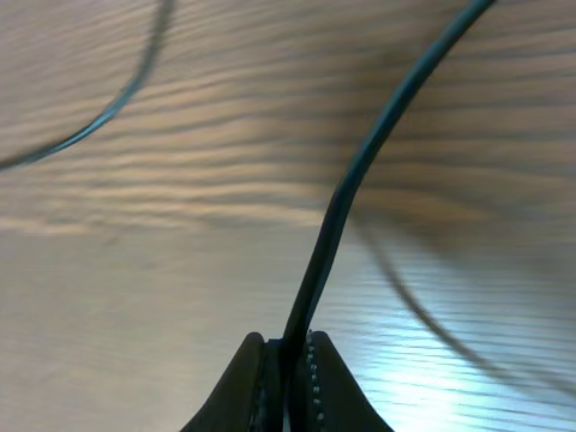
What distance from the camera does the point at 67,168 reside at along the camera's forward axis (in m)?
0.24

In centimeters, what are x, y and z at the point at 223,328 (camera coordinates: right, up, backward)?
(-3.4, -5.9, -20.4)

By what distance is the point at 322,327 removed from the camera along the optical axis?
0.18 metres

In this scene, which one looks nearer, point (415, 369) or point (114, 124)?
point (415, 369)

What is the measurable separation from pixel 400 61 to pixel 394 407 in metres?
0.15

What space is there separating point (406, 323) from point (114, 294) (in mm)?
167

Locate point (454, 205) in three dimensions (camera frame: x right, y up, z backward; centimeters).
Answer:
(6.9, 0.4, -16.2)

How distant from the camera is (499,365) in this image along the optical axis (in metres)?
0.16

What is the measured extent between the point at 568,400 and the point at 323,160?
0.14 metres

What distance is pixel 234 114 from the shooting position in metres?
0.20

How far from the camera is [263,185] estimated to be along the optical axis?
193mm

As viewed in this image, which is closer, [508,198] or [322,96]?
[508,198]

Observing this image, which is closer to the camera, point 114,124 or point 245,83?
point 245,83

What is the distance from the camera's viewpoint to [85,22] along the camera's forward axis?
23.5 cm

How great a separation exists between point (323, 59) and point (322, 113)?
2.5cm

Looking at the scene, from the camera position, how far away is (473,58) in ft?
0.52

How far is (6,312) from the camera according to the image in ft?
0.88
